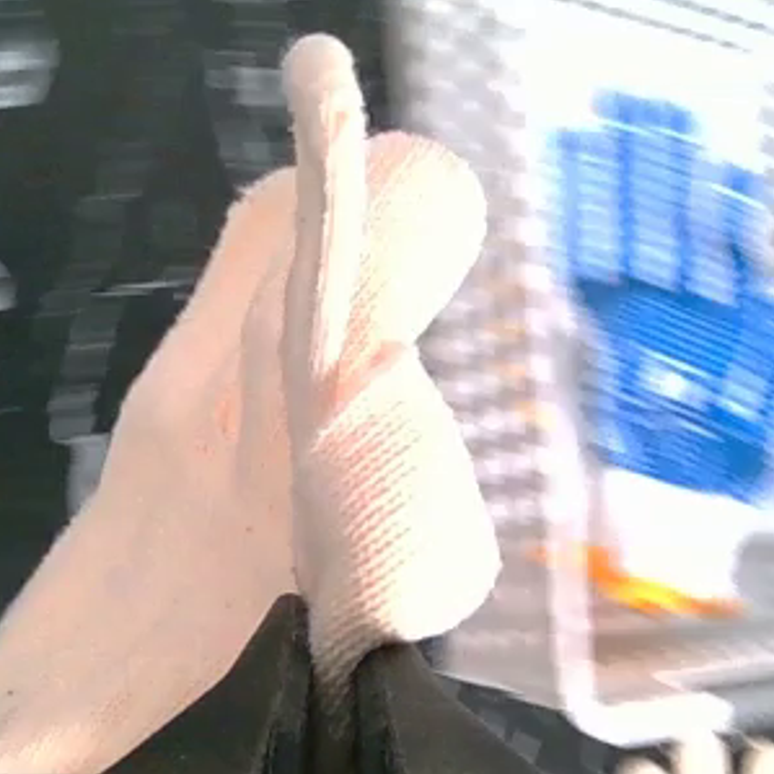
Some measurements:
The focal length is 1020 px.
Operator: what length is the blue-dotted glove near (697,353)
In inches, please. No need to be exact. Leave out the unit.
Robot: 7
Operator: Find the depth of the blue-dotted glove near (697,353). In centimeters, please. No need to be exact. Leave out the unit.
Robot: 41
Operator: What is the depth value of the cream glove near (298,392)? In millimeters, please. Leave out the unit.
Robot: 127
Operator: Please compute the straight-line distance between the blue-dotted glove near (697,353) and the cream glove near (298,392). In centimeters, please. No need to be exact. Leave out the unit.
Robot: 32
